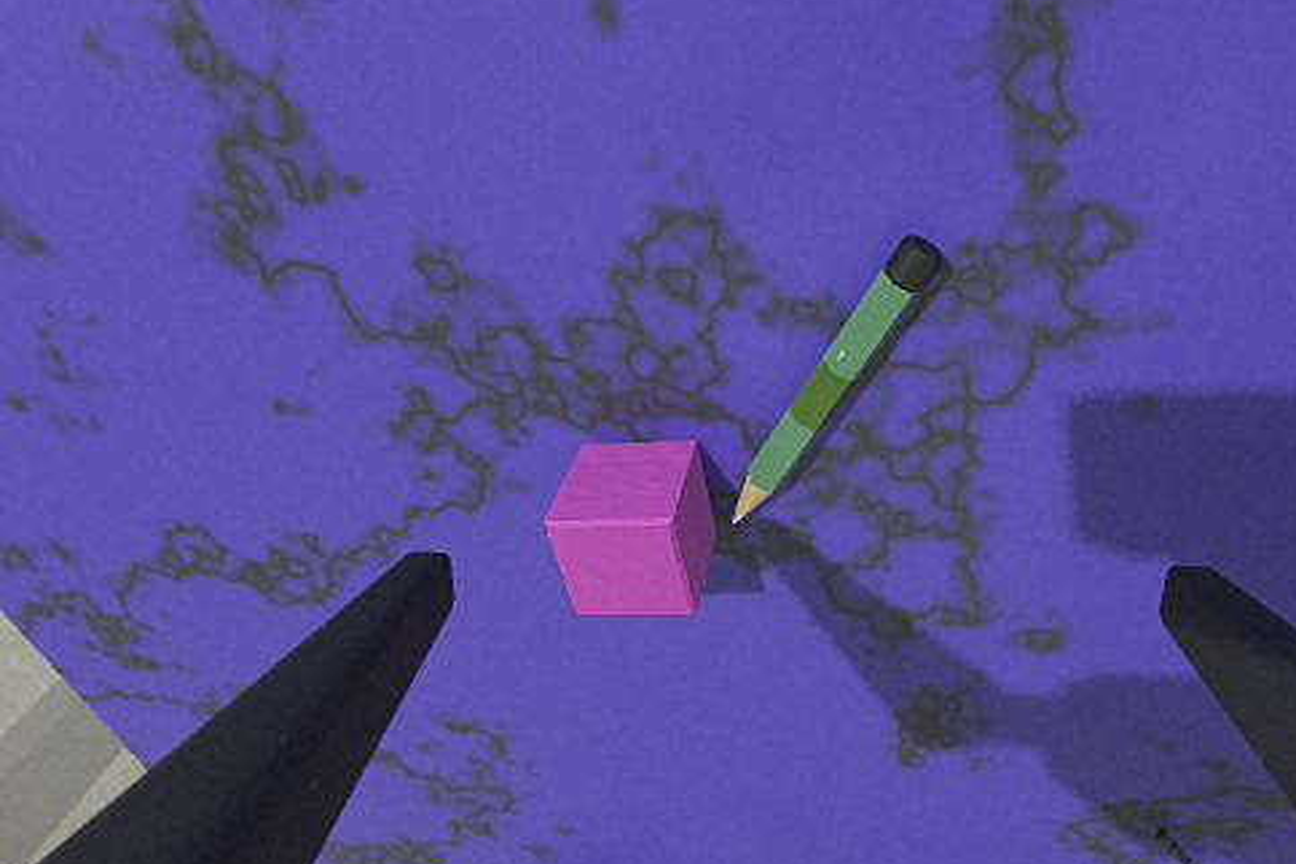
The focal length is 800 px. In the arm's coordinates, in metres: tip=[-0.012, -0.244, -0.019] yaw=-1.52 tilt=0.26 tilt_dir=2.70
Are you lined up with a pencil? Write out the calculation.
Pencil: at (841, 368)
Going straight down, the gripper lands at: (831, 325)
Error right in the image: about 0.004 m
Error up in the image: about -0.006 m
Image right, in the arm's axes = (cos(yaw), sin(yaw)) = (cos(-1.52), sin(-1.52)) = (0.051, -0.999)
Image up, in the arm's axes = (-sin(yaw), cos(yaw)) = (0.999, 0.051)
Move = error right * image right + error up * image up = 0.004 * (0.051, -0.999) + (-0.006) * (0.999, 0.051) = (-0.006, -0.004) m
New position = tip + move = (-0.012, -0.244) + (-0.006, -0.004) = (-0.018, -0.248) m
Length of the move = sqrt((-0.006)^2 + (-0.004)^2) = 0.007 m
Lined up (within 0.02 m)? 0.007 < 0.02, so yes
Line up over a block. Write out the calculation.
Block: at (634, 529)
Going straight down, the gripper lands at: (831, 325)
Error right in the image: about -0.041 m
Error up in the image: about -0.041 m
Image right, in the arm's axes = (cos(yaw), sin(yaw)) = (cos(-1.52), sin(-1.52)) = (0.051, -0.999)
Image up, in the arm's axes = (-sin(yaw), cos(yaw)) = (0.999, 0.051)
Move = error right * image right + error up * image up = -0.041 * (0.051, -0.999) + (-0.041) * (0.999, 0.051) = (-0.043, 0.039) m
New position = tip + move = (-0.012, -0.244) + (-0.043, 0.039) = (-0.055, -0.205) m
Length of the move = sqrt((-0.043)^2 + 0.039^2) = 0.058 m
Lined up already (within 0.02 m)? 0.058 >= 0.02, so no
